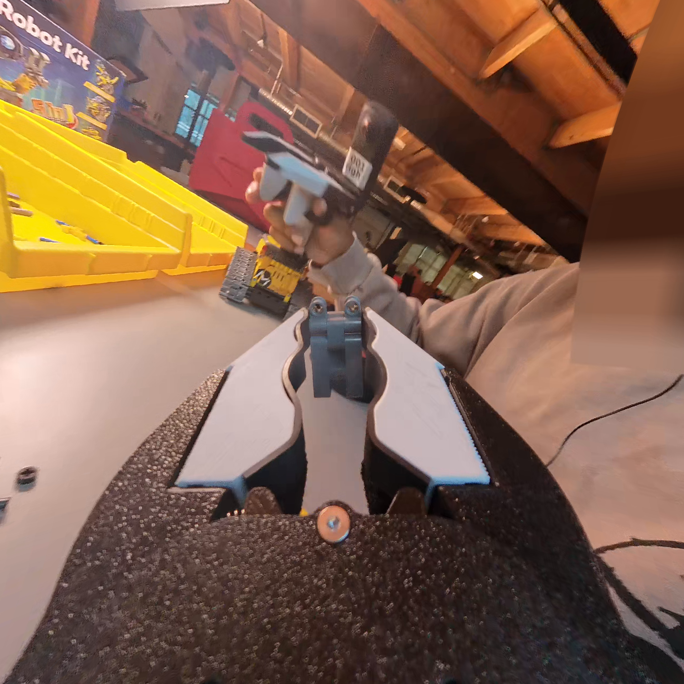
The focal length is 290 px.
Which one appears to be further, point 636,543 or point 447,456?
point 636,543

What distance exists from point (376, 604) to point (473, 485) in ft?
0.10

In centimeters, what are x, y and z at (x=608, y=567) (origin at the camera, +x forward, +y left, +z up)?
(17.4, -16.2, -13.7)

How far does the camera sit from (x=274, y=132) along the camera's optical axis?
917 millimetres

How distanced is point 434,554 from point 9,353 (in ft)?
0.94

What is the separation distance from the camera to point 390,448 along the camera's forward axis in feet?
0.23

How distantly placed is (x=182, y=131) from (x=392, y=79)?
2817mm

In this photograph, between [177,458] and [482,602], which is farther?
[177,458]

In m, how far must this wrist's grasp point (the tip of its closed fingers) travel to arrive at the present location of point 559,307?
0.28

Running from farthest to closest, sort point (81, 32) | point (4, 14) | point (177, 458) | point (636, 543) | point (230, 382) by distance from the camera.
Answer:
point (81, 32) > point (4, 14) > point (636, 543) > point (230, 382) > point (177, 458)

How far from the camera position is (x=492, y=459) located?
0.07m

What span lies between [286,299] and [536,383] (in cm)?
39.7

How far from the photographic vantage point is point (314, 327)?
130 millimetres

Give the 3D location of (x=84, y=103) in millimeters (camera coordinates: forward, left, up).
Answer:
(473, 425, 394)

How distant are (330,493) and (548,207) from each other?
5064 millimetres

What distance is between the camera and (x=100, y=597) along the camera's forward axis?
0.152 ft

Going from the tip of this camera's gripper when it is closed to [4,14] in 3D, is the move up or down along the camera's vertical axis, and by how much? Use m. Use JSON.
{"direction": "up", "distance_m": 0.400}

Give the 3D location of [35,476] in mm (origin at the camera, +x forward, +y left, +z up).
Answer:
(145, 154, -68)

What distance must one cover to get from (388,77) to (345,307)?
4.26 m

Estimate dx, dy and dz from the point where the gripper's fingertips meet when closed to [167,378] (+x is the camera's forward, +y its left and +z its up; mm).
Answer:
(103, 155, -47)

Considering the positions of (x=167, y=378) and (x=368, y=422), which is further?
(x=167, y=378)

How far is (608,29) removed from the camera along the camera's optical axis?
6.629 ft

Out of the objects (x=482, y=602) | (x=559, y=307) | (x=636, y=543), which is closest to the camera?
(x=482, y=602)

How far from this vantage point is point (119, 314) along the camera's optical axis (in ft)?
0.97

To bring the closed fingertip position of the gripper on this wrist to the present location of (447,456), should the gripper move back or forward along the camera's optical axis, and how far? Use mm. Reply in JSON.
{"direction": "back", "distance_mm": 84}

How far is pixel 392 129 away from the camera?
31.8 centimetres

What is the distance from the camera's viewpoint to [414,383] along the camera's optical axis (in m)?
0.09
